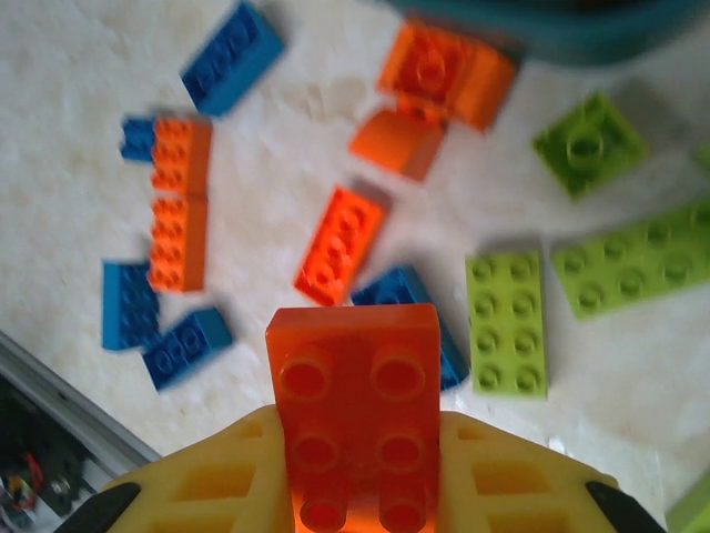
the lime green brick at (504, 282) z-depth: 0.19 m.
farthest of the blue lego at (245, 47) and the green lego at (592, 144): The blue lego.
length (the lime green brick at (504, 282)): 0.06 m.
